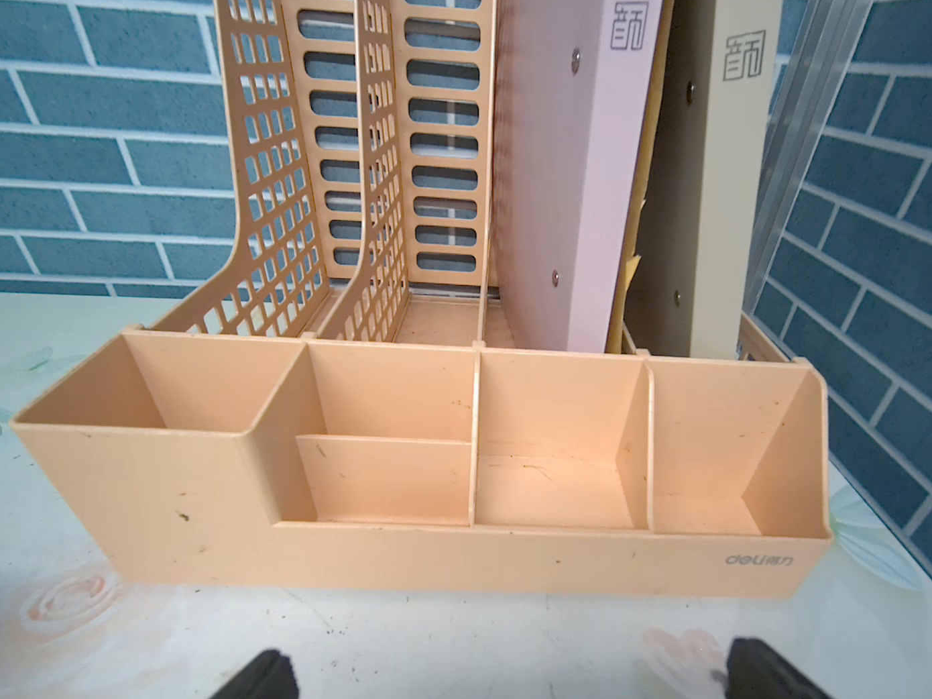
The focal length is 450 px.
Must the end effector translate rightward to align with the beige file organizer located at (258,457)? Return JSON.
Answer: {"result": false}
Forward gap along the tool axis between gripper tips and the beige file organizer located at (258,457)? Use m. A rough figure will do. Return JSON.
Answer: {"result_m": 0.08}
